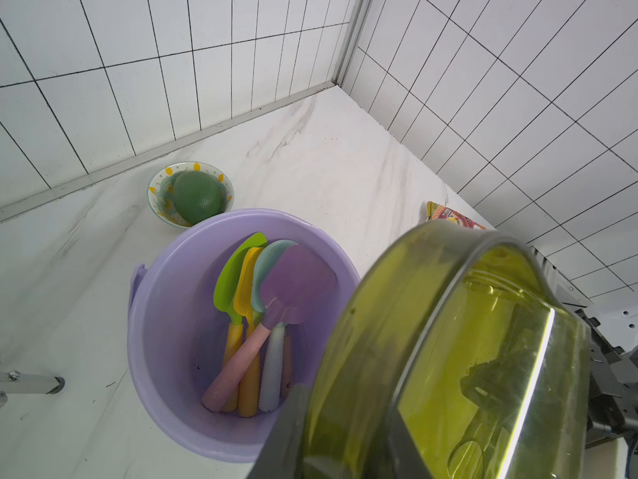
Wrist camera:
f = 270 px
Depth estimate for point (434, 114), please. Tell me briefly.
Approximately 69.7 centimetres.
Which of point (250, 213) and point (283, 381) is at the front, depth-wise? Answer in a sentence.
I'd say point (250, 213).
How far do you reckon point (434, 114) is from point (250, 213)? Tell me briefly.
About 62.2 centimetres apart.
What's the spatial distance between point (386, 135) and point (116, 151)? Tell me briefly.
About 61.2 centimetres apart.
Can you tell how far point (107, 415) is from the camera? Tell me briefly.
31.3 centimetres.
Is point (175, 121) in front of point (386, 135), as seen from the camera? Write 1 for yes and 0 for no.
1
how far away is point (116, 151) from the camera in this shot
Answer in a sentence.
That's 46.0 centimetres.
